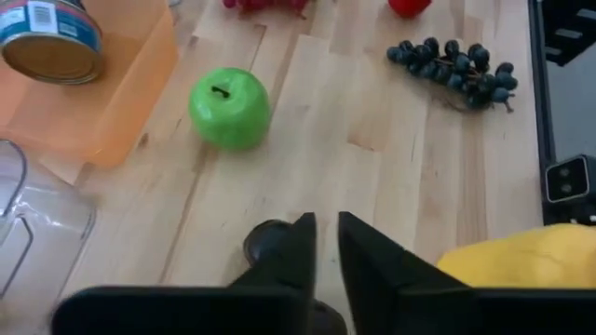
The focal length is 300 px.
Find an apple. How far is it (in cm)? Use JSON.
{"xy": [228, 105], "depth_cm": 27.3}
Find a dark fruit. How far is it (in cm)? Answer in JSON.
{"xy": [431, 42], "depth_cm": 36.4}
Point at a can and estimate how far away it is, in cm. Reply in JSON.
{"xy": [50, 33], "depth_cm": 27.6}
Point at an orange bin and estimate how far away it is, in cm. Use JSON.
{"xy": [79, 121], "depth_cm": 32.8}
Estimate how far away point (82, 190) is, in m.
0.302
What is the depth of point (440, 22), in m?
0.426
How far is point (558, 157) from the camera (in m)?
0.356
